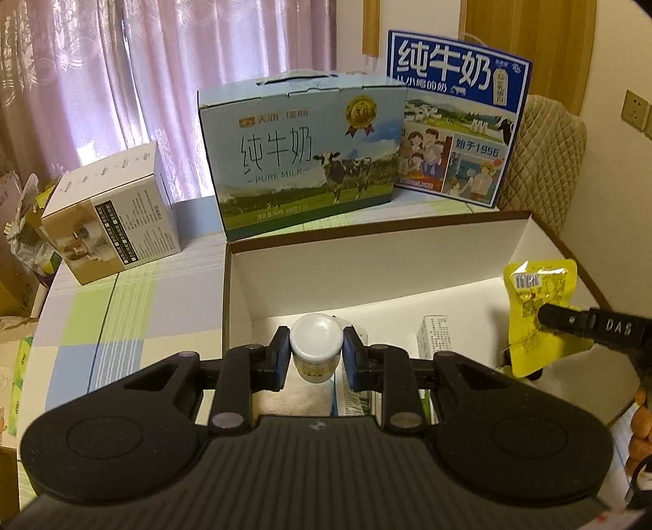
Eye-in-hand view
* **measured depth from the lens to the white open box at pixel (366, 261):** 29.9cm
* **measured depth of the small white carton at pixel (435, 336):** 27.4cm
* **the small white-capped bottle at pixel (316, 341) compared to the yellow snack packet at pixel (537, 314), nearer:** The small white-capped bottle
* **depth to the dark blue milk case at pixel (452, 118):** 41.1cm
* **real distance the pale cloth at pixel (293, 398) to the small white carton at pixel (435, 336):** 14.7cm
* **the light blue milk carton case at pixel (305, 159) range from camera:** 38.4cm
